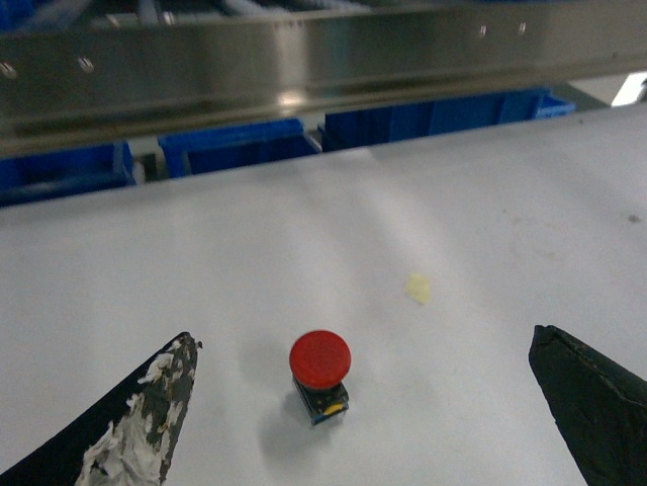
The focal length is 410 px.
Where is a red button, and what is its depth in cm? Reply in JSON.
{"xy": [319, 354], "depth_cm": 24.9}
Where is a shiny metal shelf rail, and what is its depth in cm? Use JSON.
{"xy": [77, 86], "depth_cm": 34.7}
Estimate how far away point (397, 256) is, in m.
0.411
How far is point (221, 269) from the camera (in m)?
0.386
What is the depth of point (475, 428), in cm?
29.5
